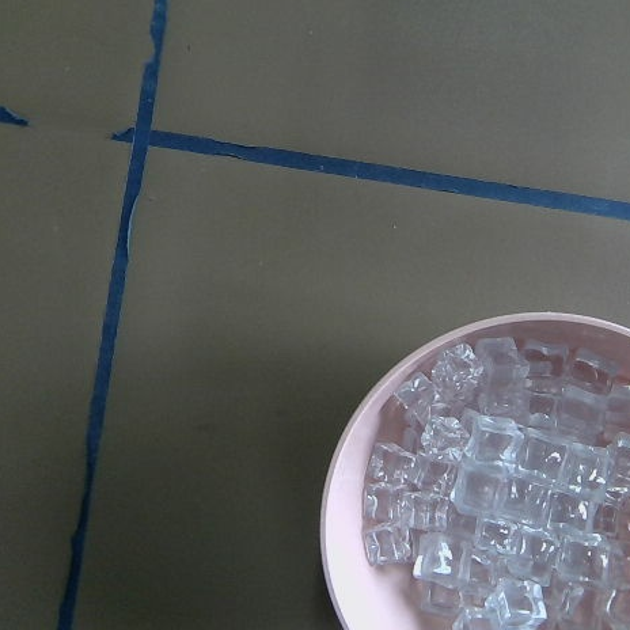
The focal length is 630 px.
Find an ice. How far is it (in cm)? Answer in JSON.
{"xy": [386, 541], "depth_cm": 33.6}
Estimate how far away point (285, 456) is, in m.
0.388
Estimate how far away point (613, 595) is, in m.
0.327
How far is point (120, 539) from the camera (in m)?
0.397
